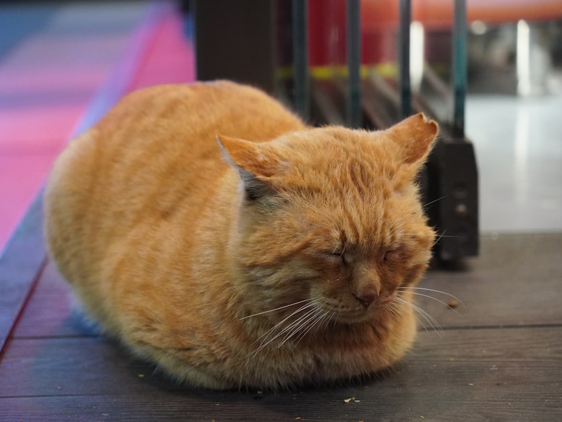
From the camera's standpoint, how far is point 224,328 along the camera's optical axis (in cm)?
157

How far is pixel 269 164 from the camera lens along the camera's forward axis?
143cm

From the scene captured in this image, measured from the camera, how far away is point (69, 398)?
5.42 feet

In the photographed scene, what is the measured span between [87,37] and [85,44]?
0.30 metres

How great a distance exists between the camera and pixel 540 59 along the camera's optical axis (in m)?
4.74

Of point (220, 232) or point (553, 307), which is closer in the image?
point (220, 232)

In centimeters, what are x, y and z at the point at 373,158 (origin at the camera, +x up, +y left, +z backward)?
(10, -18, -149)

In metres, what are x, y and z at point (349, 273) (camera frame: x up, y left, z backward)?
(-0.12, -0.13, -1.41)

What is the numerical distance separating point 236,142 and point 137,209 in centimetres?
55

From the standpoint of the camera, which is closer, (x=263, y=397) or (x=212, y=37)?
(x=263, y=397)

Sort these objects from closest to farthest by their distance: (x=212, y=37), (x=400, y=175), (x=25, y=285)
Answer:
(x=400, y=175) → (x=25, y=285) → (x=212, y=37)

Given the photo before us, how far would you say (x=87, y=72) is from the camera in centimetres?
578

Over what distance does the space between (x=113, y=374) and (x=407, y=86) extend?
136 cm

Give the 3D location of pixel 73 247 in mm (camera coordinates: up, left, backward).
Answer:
(-98, 557, -1995)

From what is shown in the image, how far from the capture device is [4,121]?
4554 millimetres

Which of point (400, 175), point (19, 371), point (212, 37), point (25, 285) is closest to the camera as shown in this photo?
point (400, 175)

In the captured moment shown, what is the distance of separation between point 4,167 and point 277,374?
105 inches

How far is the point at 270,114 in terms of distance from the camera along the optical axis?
1954 millimetres

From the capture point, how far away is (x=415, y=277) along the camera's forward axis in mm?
1533

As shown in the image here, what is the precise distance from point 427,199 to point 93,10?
6924 millimetres

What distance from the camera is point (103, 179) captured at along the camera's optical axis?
1.98 m

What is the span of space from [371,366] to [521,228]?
1.25 m

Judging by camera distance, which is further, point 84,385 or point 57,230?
point 57,230
